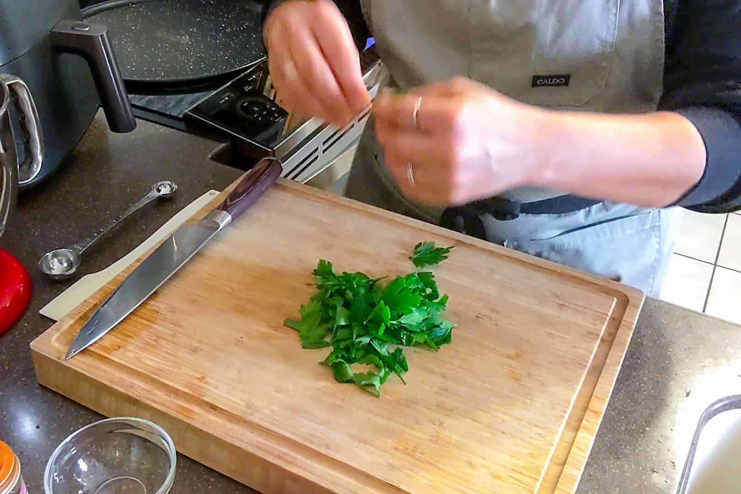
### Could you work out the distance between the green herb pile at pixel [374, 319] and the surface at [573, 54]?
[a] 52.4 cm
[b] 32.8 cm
b

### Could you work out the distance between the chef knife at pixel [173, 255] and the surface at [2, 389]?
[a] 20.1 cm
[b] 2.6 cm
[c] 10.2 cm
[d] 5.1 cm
a

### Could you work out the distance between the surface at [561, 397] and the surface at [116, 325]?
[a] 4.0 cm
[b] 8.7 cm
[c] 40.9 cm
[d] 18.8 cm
c

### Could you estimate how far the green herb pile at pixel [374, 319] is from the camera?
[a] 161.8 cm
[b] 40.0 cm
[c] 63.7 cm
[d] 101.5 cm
d

